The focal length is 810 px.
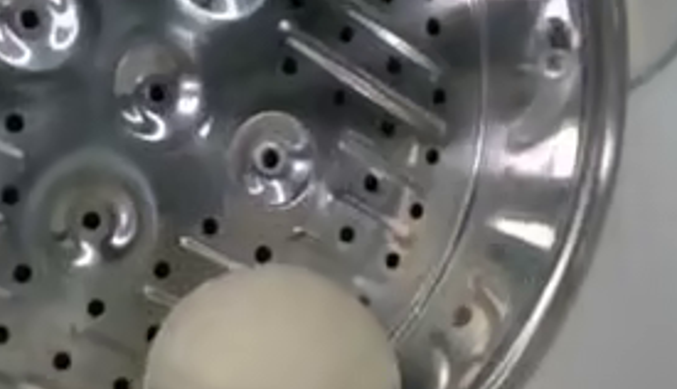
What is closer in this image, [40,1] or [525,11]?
[40,1]

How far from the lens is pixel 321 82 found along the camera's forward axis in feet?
1.05

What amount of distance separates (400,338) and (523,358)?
0.200 ft

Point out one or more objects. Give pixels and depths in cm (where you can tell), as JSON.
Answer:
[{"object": "baozi", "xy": [269, 380]}, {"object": "empty perforated tray", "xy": [107, 116], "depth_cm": 28.7}]

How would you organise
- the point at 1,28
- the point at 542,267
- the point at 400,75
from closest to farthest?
the point at 1,28
the point at 542,267
the point at 400,75

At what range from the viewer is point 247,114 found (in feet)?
1.02

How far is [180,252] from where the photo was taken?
12.09 inches

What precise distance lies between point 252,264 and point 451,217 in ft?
0.29

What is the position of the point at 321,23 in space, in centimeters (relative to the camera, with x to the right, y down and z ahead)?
(-0.8, -6.6, 31.8)

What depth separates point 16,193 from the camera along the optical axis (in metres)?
0.28

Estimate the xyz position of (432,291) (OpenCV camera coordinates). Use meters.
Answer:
(0.037, 0.040, 0.339)

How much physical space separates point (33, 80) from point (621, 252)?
471 millimetres

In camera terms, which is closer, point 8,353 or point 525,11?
point 8,353

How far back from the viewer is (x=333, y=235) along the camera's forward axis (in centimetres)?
33.2

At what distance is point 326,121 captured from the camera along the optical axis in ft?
1.06

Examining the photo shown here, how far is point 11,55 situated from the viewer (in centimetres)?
26.9

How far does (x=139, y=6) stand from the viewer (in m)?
0.29

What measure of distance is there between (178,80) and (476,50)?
124 millimetres
